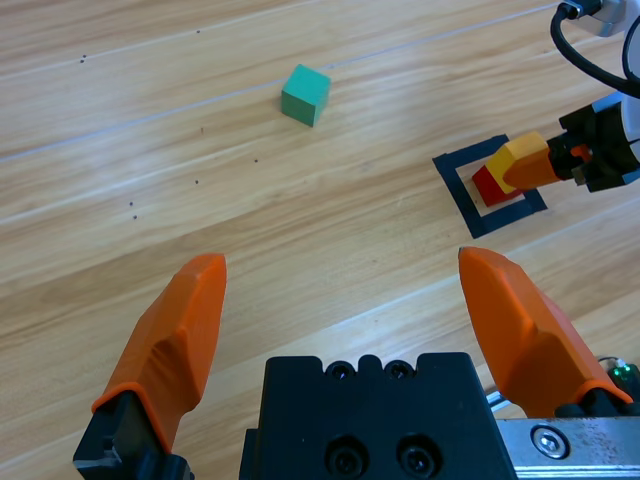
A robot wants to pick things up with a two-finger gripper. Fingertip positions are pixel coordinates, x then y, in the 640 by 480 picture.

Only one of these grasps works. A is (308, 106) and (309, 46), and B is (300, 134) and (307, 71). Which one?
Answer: B

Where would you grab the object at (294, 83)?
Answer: [[280, 82], [332, 123]]

